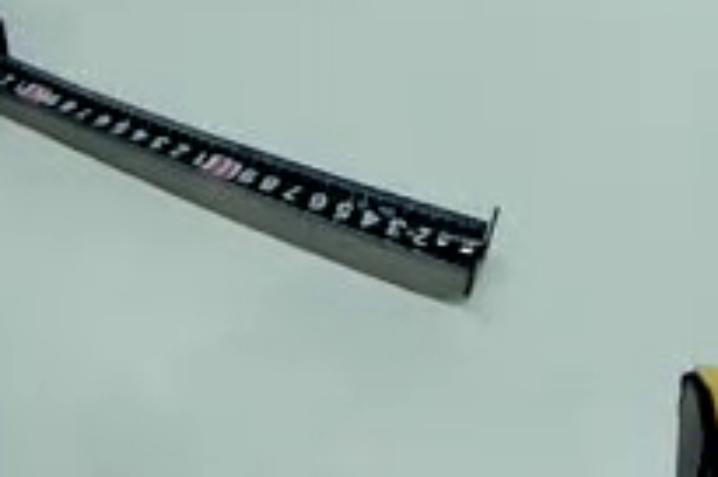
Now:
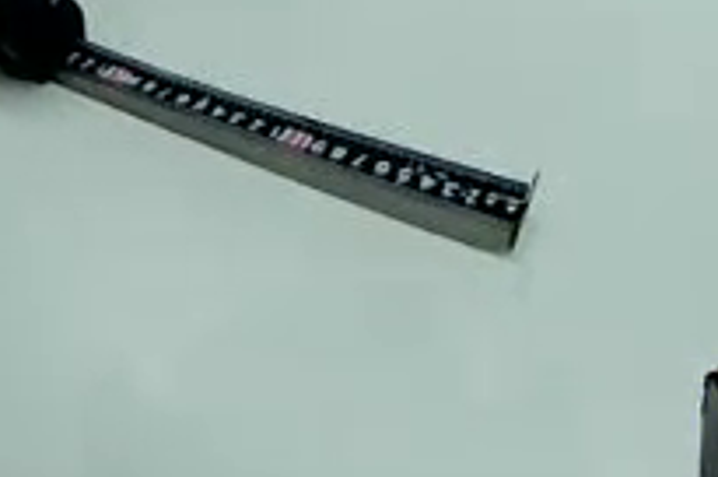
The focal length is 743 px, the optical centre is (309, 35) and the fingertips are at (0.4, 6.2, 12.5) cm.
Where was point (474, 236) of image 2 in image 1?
[426, 283]
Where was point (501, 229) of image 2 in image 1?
[456, 275]
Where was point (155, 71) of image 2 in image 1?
[75, 89]
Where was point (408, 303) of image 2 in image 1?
[360, 344]
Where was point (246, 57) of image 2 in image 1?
[182, 75]
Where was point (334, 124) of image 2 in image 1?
[264, 151]
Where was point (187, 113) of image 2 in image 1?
[109, 137]
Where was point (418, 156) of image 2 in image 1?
[359, 188]
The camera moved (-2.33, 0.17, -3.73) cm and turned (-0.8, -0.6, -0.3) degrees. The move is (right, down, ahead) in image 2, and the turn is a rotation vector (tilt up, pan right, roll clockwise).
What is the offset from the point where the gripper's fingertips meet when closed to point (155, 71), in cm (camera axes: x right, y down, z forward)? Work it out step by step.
Same point in image 1: (75, 89)
Lens distortion: small
With the camera's turn undone = (75, 89) rotated by (0.8, 0.6, 0.3) degrees = (83, 77)
Parallax in x = 83 - 155 = -72 px
Pixels from centre = 83 - 309 = -226 px
Depth = (focal length × move right - pixels from centre × move ahead) / parallax = (743 × (-2.33) - (-226) × (-3.73)) / (-72) = (-1731.19 - 842.98) / (-72) = -2574.17 / (-72) = 35.8 cm
Right of the camera = (x - centre x) × depth / focal length = (155 - 309) × 35.8 / 743 = -7.4 cm
Down from the camera = (y - centre y) × depth / focal length = (71 - 35) × 35.8 / 743 = 1.7 cm
From the fingertips = (right, down, depth) - fingertips = (-7.4, 1.7, 35.8) - (0.4, 6.2, 12.5) = (-7.8, -4.5, 23.3) cm
Between the fingers? no
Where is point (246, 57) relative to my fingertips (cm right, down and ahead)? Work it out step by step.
Same point in image 1: (182, 75)
Lens distortion: small
With the camera's turn undone = (182, 75) rotated by (0.8, 0.6, 0.3) degrees = (190, 64)
Parallax in x = 190 - 246 = -56 px
Pixels from centre = 190 - 309 = -119 px
Depth = (focal length × move right - pixels from centre × move ahead) / parallax = (743 × (-2.33) - (-119) × (-3.73)) / (-56) = (-1731.19 - 443.87) / (-56) = -2175.06 / (-56) = 38.8 cm
Right of the camera = (x - centre x) × depth / focal length = (246 - 309) × 38.8 / 743 = -3.3 cm
Down from the camera = (y - centre y) × depth / focal length = (57 - 35) × 38.8 / 743 = 1.1 cm
From the fingertips = (right, down, depth) - fingertips = (-3.3, 1.1, 38.8) - (0.4, 6.2, 12.5) = (-3.7, -5.1, 26.3) cm
Between the fingers? no
